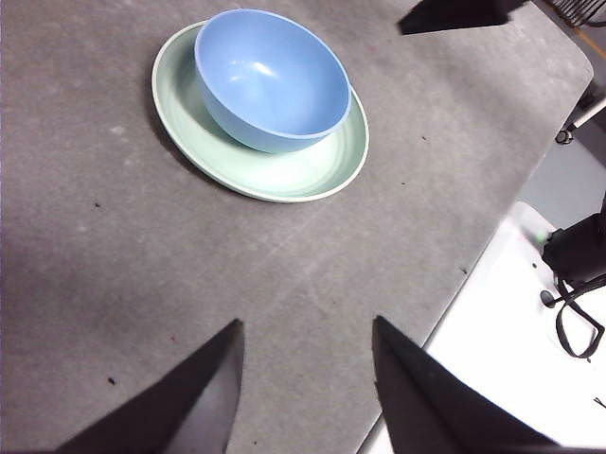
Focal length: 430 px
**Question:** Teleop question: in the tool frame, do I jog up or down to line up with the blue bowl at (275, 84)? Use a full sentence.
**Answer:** In the tool frame, the vertical direction toward the blue bowl at (275, 84) is up.

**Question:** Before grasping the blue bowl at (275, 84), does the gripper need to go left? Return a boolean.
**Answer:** true

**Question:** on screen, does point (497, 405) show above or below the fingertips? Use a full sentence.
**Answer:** In the shot, point (497, 405) is below the fingertips.

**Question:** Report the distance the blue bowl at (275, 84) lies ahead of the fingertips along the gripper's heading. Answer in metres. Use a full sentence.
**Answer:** The forward distance from the fingertips along the gripper's pointing direction to the blue bowl at (275, 84) is 0.344 metres.

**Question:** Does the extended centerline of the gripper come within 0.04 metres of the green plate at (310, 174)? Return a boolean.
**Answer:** true

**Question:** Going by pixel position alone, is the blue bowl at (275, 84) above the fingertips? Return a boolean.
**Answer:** True.

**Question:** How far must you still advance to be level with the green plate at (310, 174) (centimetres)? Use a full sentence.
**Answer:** Projected onto the approach axis, the distance from the fingertips to the green plate at (310, 174) comes to 28.8 centimetres.

